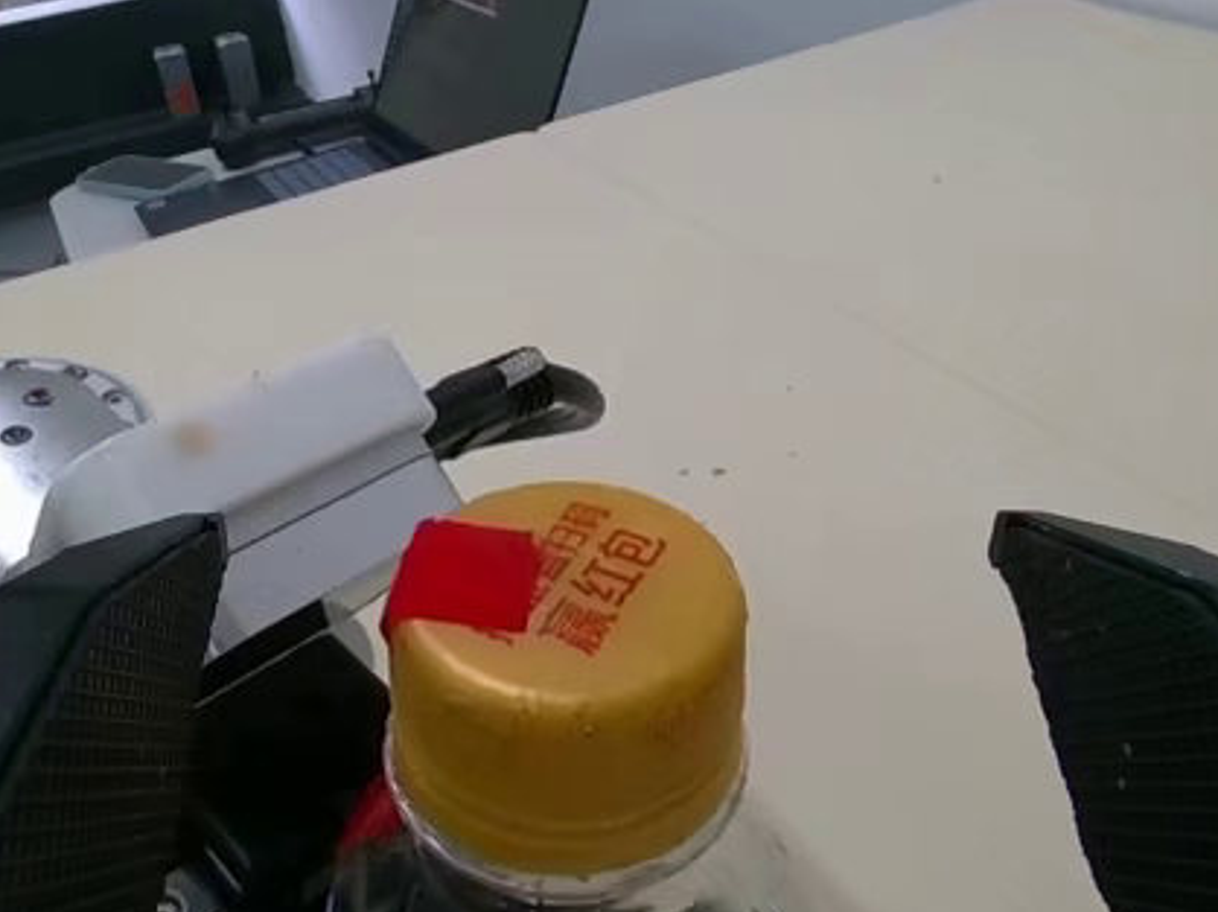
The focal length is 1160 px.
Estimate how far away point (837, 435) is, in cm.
37.8
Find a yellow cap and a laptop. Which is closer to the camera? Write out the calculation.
Yellow cap: at (569, 747), depth: about 7.9 cm
Laptop: at (490, 1), depth: about 88.4 cm
Depths: 7.9 < 88.4
Closer: yellow cap
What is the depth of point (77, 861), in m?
0.070
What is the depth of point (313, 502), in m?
0.136
